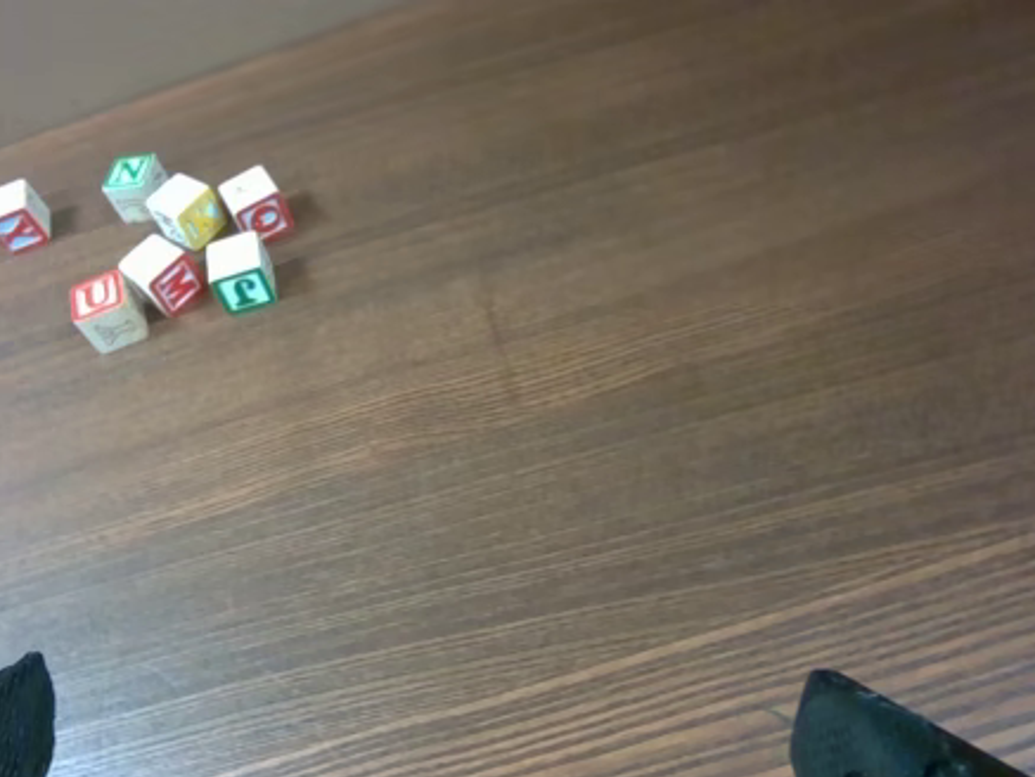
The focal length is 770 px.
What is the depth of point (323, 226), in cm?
46.4
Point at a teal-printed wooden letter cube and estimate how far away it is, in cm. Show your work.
Position in the image: (238, 261)
Endpoints: (228, 237), (252, 309)
Span in pixels = sqrt((252 - 228)^2 + (309 - 237)^2) = 76 px
Physical span ≈ 4.1 cm
Depth = focal length * physical span / span in pixels = 770 * 4.1 / 76 = 41.5 cm
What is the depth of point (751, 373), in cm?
35.4
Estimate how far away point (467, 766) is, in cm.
29.0
